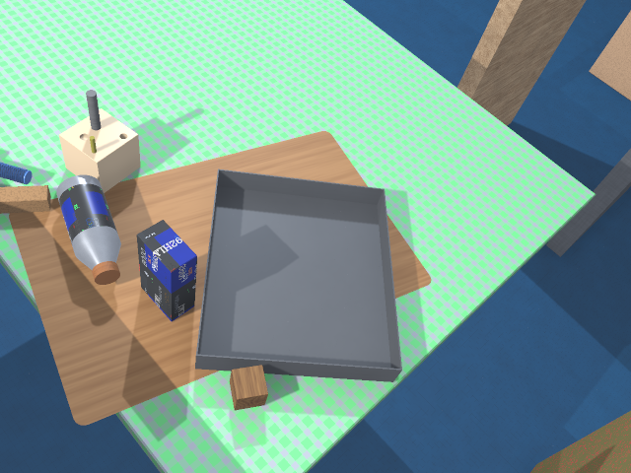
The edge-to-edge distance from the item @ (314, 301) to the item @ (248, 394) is 4 millimetres.
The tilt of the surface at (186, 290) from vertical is 0 deg.
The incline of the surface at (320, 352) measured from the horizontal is 0 deg.
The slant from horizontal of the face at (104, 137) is 0 deg.
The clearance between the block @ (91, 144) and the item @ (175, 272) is 151 millimetres.
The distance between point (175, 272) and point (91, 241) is 137 millimetres.
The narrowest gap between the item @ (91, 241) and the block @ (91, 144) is 6 millimetres.
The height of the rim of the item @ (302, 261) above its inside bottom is 35 millimetres.
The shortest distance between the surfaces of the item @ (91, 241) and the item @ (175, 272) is 23 millimetres.
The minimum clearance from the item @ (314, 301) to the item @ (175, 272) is 9 millimetres.
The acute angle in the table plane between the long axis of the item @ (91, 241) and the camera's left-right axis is 64 deg.
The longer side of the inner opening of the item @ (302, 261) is 275 millimetres.
